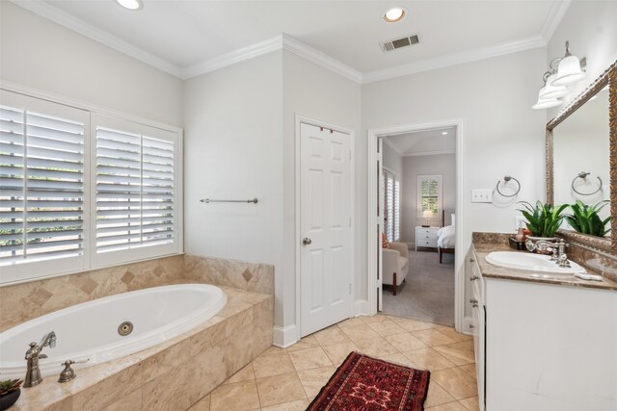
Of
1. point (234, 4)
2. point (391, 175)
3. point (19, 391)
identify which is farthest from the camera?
point (391, 175)

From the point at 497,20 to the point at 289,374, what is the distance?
307 cm

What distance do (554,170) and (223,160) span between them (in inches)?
110

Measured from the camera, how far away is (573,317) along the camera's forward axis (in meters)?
1.33

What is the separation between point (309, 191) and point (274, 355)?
4.64 feet

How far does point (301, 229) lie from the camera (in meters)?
2.59

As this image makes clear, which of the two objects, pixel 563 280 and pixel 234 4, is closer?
pixel 563 280

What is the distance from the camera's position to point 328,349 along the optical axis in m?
2.41

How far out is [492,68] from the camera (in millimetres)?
2598

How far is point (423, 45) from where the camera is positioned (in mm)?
2555

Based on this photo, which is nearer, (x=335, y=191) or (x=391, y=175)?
(x=335, y=191)

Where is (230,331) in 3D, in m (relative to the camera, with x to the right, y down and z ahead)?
(-0.55, 0.89, 2.04)

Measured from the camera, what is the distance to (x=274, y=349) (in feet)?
7.89

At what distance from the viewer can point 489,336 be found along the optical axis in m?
1.46

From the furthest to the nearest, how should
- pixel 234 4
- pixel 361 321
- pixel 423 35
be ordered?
1. pixel 361 321
2. pixel 423 35
3. pixel 234 4

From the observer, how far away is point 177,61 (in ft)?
9.27

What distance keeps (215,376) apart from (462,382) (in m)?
1.66

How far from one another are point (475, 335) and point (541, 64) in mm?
2301

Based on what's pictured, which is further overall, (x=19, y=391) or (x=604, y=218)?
(x=604, y=218)

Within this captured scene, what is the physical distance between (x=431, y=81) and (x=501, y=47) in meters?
0.60

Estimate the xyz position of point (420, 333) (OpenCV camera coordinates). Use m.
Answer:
(1.05, 1.19, 2.69)

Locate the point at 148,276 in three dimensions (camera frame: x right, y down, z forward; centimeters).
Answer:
(-150, 67, 270)

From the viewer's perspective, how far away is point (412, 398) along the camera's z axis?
70.7 inches
